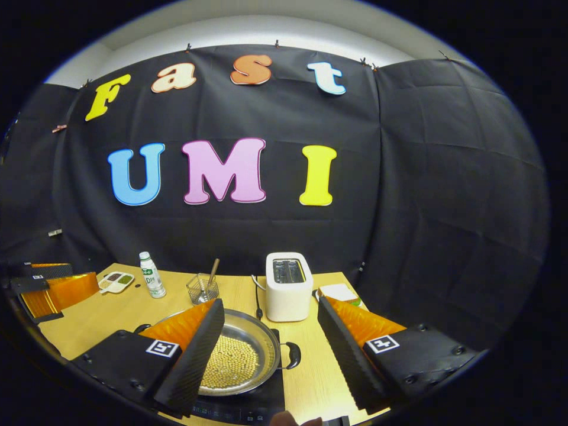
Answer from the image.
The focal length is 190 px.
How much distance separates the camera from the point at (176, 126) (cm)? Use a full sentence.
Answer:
The point at (176, 126) lies at roughly 71.9 centimetres from the camera.
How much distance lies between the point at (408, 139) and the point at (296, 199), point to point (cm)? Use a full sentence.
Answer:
The Euclidean distance from the point at (408, 139) to the point at (296, 199) measures 72.8 centimetres.
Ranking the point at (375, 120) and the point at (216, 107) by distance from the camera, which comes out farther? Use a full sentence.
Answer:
Given the point at (375, 120) and the point at (216, 107), the farther one from the lens is the point at (375, 120).
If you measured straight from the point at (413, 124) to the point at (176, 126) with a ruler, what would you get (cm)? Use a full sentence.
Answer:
The direct distance between the point at (413, 124) and the point at (176, 126) works out to 122.2 centimetres.
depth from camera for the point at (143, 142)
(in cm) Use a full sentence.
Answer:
The image puts the point at (143, 142) at a depth of 67.8 centimetres.
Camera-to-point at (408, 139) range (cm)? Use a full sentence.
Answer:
The camera sees the point at (408, 139) at a depth of 77.6 centimetres.
